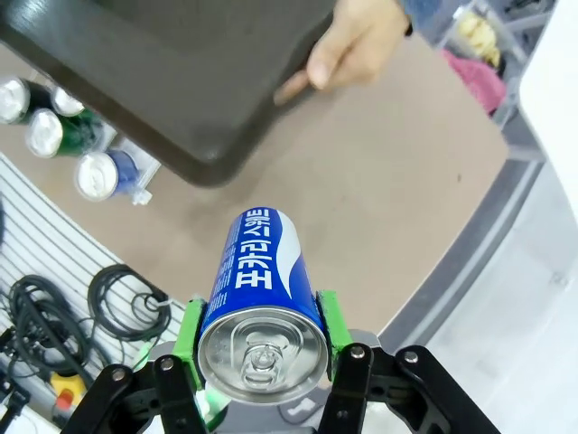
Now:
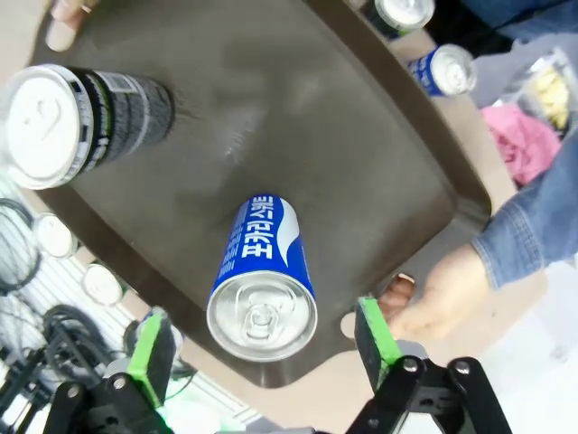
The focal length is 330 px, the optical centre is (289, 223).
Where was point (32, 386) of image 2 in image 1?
[6, 386]
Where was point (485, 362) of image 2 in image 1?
[485, 309]
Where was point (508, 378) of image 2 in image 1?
[513, 316]
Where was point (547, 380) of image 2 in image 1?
[554, 303]
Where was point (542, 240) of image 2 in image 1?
out of view
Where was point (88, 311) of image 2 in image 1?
[52, 276]
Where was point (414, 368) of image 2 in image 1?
on the gripper
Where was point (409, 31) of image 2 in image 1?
out of view
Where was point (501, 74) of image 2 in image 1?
[426, 28]
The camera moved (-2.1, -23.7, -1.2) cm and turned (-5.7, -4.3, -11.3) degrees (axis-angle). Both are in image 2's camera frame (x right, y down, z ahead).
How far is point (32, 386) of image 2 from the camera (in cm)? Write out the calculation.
Match in image 1: (6, 386)
Lens distortion: too large to triangulate
Depth ≈ 63.2 cm
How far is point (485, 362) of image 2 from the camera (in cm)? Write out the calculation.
Match in image 1: (485, 309)
Lens distortion: too large to triangulate
Depth ≈ 140.5 cm
